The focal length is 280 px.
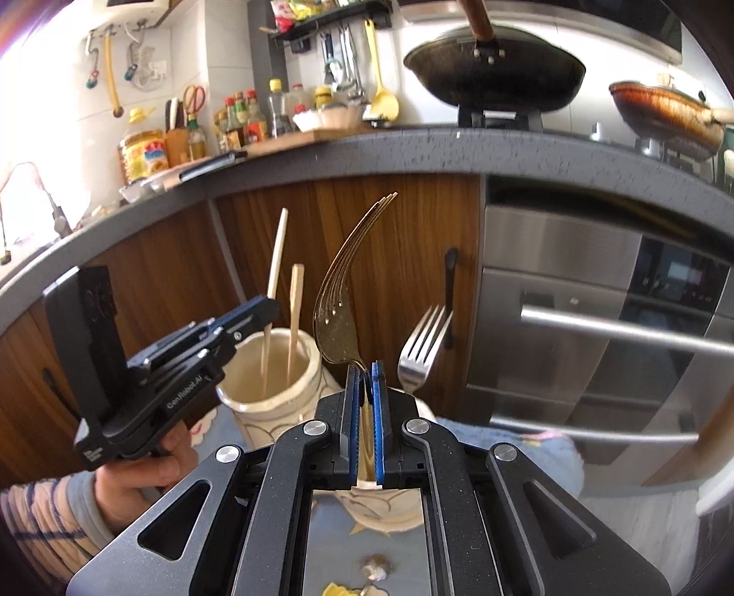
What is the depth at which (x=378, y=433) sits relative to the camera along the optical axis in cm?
7.9

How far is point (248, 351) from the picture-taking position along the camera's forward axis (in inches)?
8.42

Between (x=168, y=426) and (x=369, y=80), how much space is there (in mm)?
970

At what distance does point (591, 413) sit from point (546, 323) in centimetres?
26.1

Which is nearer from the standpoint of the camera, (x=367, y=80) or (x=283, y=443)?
(x=283, y=443)

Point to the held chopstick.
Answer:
[276, 257]

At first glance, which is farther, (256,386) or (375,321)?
(375,321)

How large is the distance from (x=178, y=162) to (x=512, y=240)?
934 millimetres

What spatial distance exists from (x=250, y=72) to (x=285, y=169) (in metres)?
0.842

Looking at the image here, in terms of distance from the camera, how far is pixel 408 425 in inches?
3.12

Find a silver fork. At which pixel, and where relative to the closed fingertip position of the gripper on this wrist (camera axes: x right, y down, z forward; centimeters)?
(420,353), offset (3.4, -0.3, 5.5)

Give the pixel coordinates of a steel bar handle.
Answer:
[620,330]

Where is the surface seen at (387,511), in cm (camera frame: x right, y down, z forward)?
(1.4, 14.4, 15.5)

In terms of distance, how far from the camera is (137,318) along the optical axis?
367mm

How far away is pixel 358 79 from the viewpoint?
2.226ft

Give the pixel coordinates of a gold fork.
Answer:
(340, 298)

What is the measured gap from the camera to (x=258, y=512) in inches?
1.80

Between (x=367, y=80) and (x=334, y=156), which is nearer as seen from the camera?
(x=334, y=156)

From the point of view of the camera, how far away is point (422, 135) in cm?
24.3

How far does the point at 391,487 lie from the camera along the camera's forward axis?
6.7 centimetres

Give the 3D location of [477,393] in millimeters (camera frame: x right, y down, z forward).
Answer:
(184, 151, 433)
